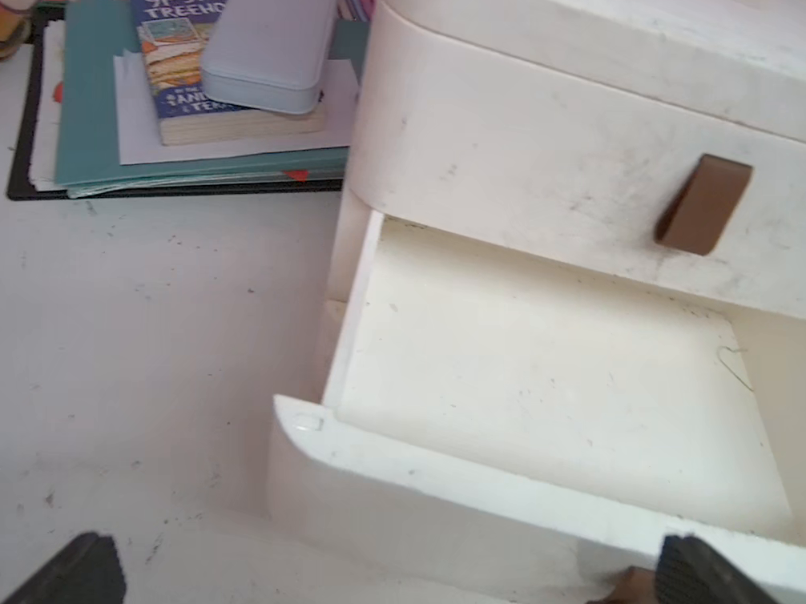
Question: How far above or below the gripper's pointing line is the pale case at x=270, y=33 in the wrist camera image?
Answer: 4.7 cm up

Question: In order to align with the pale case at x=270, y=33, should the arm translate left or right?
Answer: left

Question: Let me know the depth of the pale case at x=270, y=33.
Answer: 43.5 cm

